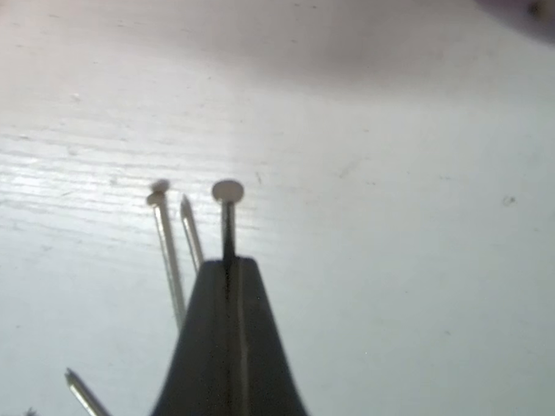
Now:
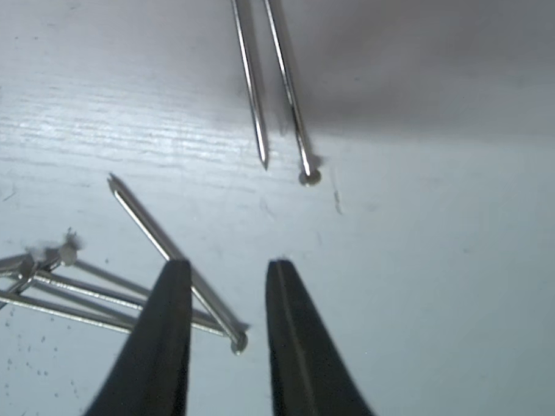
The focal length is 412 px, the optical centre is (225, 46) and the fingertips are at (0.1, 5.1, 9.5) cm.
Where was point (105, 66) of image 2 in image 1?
[69, 290]
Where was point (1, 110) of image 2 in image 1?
out of view
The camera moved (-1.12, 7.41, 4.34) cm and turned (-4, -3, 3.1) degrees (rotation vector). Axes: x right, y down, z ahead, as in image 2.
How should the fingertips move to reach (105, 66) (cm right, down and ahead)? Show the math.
Same point in image 1: (69, 290)
Lens distortion: small, but non-square pixels can throw off triangulation
Estimated depth ≈ 12.4 cm
Right of the camera = (x - centre x) · depth / focal length = (105 - 225) · 12.4 / 412 = -3.6 cm
Down from the camera = (y - centre y) · depth / focal length = (66 - 46) · 12.4 / 412 = 0.6 cm
Offset = (right, down, depth) - fingertips = (-3.6, 0.6, 12.4) - (0.1, 5.1, 9.5) = (-3.7, -4.5, 2.9) cm
Between the fingers? no
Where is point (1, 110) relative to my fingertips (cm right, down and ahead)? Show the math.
Same point in image 1: out of view, so can't triangulate
Estimated depth ≈ 13.1 cm
Right of the camera ≈ -7.2 cm
Down from the camera ≈ 1.9 cm
Offset = (right, down, depth) - fingertips = (-7.2, 1.9, 13.1) - (0.1, 5.1, 9.5) = (-7.3, -3.2, 3.6) cm
Between the fingers? no
